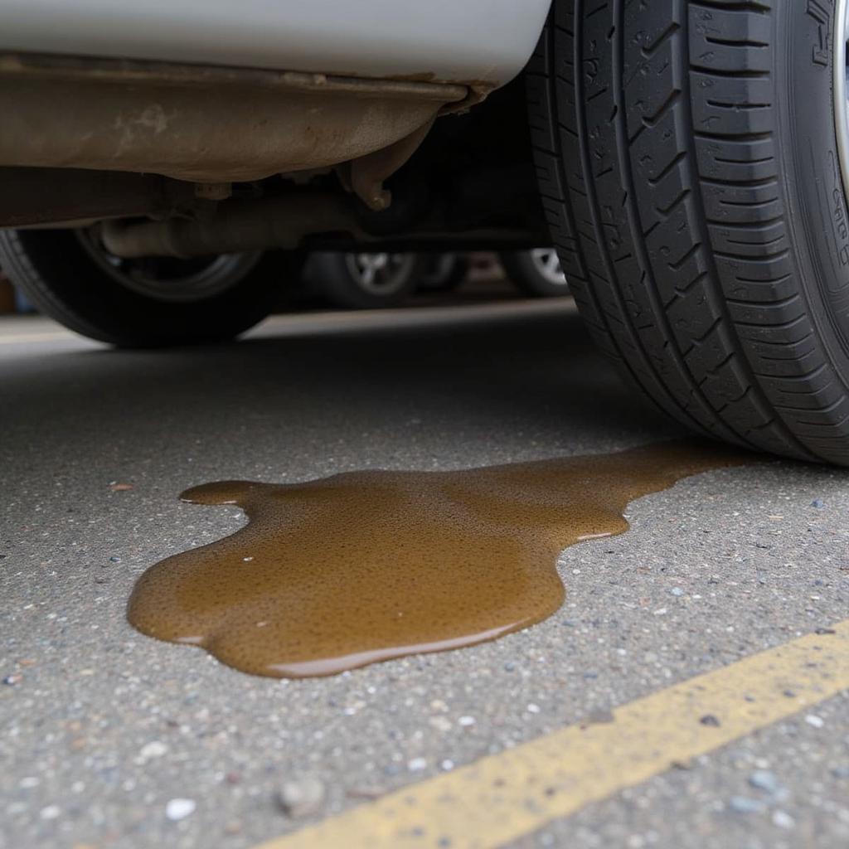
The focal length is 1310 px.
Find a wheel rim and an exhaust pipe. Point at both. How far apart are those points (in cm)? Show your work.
Wheel rim: pixel (171, 272), depth ≈ 320.3 cm
Exhaust pipe: pixel (236, 228), depth ≈ 247.6 cm
Gap across the image ≈ 26.4 cm
Depth gap = 320.3 − 247.6 = 72.7 cm
Straight-line distance = √(gap across the image² + depth gap²) = √(26.4² + 72.7²) = 77.3 cm
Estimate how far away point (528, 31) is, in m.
1.776
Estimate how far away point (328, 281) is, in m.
4.623
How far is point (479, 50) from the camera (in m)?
1.750
